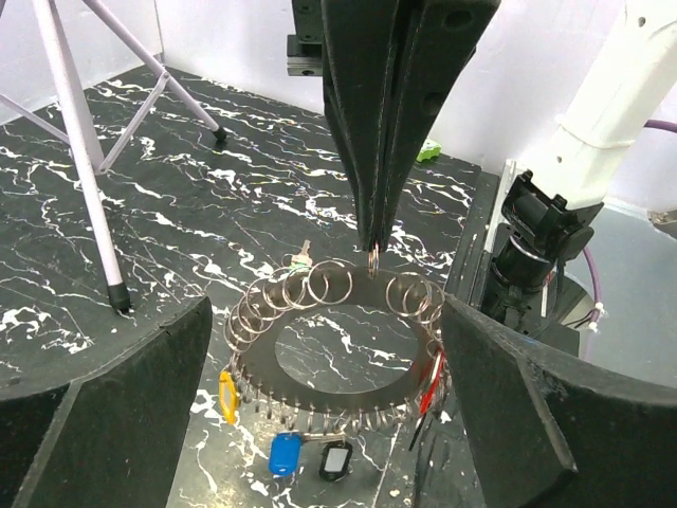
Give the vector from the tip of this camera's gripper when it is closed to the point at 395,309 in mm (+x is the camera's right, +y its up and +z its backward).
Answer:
(35, -8, -62)

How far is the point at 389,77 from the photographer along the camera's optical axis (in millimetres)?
140

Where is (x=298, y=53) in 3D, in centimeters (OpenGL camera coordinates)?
(-1.5, 9.5, -19.1)

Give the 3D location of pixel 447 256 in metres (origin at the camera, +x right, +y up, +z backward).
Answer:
(0.154, 0.001, -0.546)

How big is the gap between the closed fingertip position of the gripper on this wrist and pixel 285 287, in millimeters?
61

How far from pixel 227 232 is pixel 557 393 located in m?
0.487

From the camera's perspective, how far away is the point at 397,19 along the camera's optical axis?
0.404 ft

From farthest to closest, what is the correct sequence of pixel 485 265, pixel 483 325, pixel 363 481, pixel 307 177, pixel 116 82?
pixel 116 82 → pixel 307 177 → pixel 485 265 → pixel 363 481 → pixel 483 325

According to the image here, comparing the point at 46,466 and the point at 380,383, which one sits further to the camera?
the point at 380,383

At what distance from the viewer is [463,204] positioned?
634 mm

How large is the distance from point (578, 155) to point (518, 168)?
0.357 m

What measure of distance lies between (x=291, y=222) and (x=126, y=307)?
22.6 cm

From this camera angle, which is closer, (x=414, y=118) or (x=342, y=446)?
(x=414, y=118)

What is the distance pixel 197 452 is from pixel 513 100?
0.661 meters

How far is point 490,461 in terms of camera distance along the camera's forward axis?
10.5 centimetres

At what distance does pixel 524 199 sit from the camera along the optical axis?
438mm

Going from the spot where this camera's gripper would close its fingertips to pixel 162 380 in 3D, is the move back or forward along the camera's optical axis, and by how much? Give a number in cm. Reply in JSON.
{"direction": "back", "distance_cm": 4.3}

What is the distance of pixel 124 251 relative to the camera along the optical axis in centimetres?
48.3

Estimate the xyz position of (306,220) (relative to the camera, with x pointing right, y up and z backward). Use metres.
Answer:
(-0.033, 0.050, -0.561)

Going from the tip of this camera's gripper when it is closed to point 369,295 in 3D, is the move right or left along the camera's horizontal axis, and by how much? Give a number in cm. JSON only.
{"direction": "right", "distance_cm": 2.2}

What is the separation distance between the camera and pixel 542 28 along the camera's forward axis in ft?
1.919

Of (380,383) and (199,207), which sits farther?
(199,207)

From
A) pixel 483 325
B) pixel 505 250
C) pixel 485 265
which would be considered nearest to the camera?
pixel 483 325

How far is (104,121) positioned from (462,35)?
70.6 centimetres

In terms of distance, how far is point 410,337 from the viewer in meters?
0.449

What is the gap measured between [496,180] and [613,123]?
14.12 inches

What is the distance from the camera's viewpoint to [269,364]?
0.226 metres
